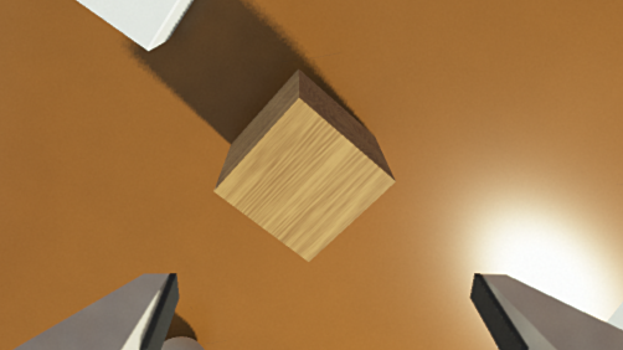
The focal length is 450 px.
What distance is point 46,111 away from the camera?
0.248 m

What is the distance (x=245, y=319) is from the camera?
315 millimetres

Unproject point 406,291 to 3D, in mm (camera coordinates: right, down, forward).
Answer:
(63, 78, 308)

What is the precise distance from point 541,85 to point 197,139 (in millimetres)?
194

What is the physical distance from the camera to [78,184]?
267 millimetres

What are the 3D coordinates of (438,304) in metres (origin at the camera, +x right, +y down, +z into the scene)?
(0.086, 0.088, 0.314)

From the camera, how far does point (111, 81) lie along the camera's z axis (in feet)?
0.794

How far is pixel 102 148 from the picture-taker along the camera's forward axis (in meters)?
0.258

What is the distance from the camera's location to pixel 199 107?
250 millimetres

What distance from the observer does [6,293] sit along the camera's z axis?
30.0 centimetres

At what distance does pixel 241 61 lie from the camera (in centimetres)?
24.0

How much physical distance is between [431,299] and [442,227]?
5.7 cm
